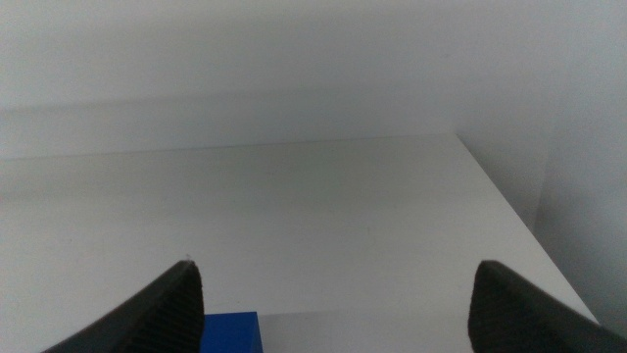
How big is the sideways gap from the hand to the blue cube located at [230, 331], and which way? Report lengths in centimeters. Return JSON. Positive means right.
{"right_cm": -5.7}
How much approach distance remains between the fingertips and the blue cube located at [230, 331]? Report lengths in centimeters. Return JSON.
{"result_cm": 12.4}
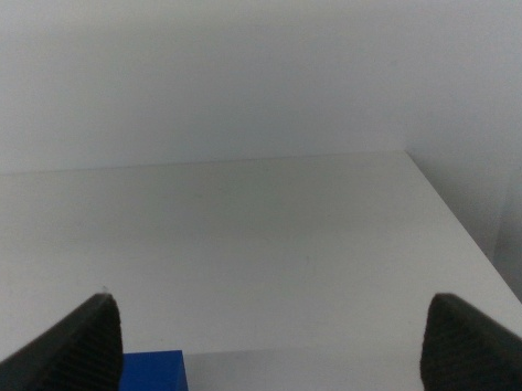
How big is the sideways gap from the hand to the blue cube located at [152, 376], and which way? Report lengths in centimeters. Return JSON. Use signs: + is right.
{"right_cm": -5.6}
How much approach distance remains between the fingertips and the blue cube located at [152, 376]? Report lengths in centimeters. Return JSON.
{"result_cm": 12.3}
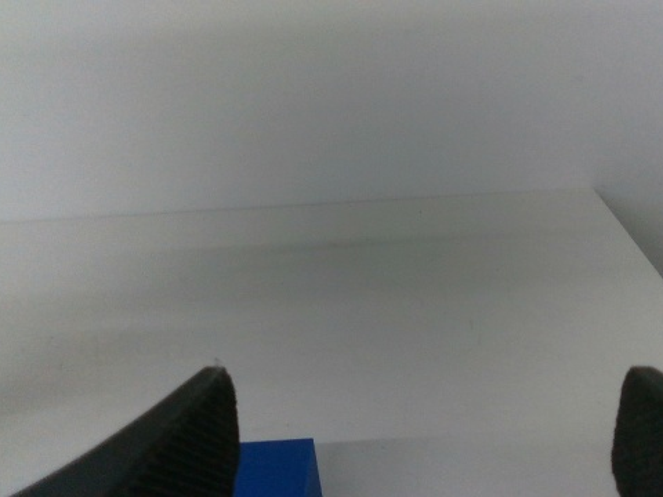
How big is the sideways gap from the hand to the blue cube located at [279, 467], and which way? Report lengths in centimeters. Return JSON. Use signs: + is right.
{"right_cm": -5.6}
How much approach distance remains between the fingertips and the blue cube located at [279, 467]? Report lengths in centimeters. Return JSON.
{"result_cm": 12.5}
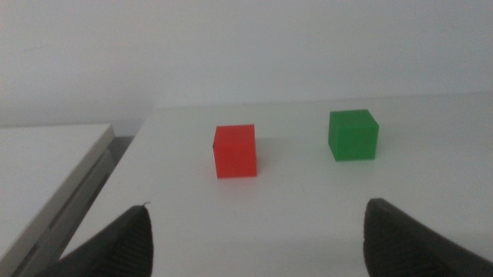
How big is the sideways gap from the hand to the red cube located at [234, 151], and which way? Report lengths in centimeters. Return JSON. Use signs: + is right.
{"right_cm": -1.8}
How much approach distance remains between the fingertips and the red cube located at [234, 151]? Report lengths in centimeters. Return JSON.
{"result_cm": 28.9}
